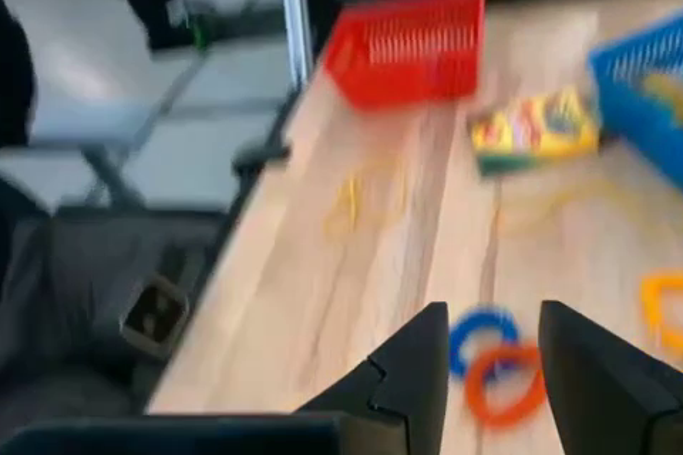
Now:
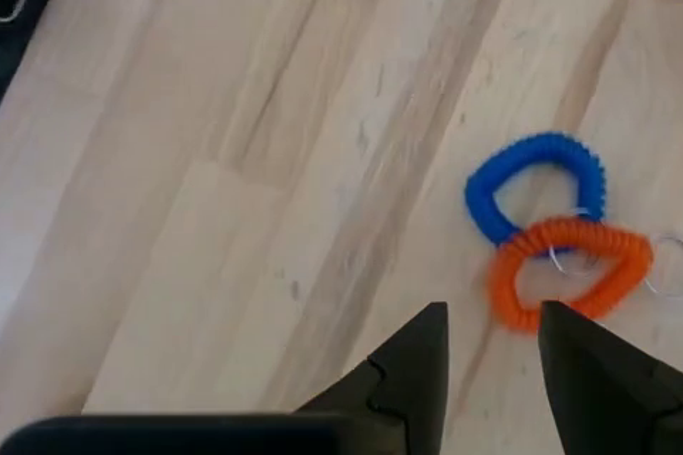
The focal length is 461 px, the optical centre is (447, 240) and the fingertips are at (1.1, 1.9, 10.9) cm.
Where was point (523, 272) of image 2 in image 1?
[487, 391]
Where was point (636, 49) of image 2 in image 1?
[509, 259]
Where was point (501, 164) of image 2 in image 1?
[455, 330]
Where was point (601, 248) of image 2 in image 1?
[525, 358]
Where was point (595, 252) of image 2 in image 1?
[523, 364]
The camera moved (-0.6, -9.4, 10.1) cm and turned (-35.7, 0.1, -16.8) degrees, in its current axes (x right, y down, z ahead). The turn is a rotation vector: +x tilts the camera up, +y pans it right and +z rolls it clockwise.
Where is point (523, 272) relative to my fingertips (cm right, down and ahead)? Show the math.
Same point in image 1: (487, 391)
Lens distortion: small
Without the rotation = (487, 391) rotated by (35.7, -0.1, 16.8) degrees = (484, 103)
Parallax in y = 103 − 272 = -169 px
Pixels from centre = 103 − 240 = -137 px
Depth = (focal length × move down − pixels from centre × move ahead) ÷ parallax = (461 × (-9.4) − (-137) × 10.1) ÷ (-169) = (-4333.4 − (-1383.7)) ÷ (-169) = -2949.7 ÷ (-169) = 17.5 cm
Right of the camera = (x − centre x) × depth ÷ focal length = (523 − 447) × 17.5 ÷ 461 = 2.9 cm
Down from the camera = (y − centre y) × depth ÷ focal length = (272 − 240) × 17.5 ÷ 461 = 1.2 cm
Offset = (right, down, depth) − fingertips = (2.9, 1.2, 17.5) − (1.1, 1.9, 10.9) = (1.8, -0.7, 6.6) cm
Would the fingertips close on that exact spot? no
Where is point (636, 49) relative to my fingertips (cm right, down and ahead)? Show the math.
Same point in image 1: (509, 259)
Lens distortion: small
Without the rotation = (509, 259) rotated by (35.7, -0.1, 16.8) degrees = (558, -35)
Parallax in y = -35 − 49 = -84 px
Pixels from centre = -35 − 240 = -275 px
Depth = (focal length × move down − pixels from centre × move ahead) ÷ parallax = (461 × (-9.4) − (-275) × 10.1) ÷ (-84) = (-4333.4 − (-2777.5)) ÷ (-84) = -1555.9 ÷ (-84) = 18.5 cm
Right of the camera = (x − centre x) × depth ÷ focal length = (636 − 447) × 18.5 ÷ 461 = 7.6 cm
Down from the camera = (y − centre y) × depth ÷ focal length = (49 − 240) × 18.5 ÷ 461 = -7.7 cm
Offset = (right, down, depth) − fingertips = (7.6, -7.7, 18.5) − (1.1, 1.9, 10.9) = (6.5, -9.6, 7.6) cm
Would the fingertips close on that exact spot? no
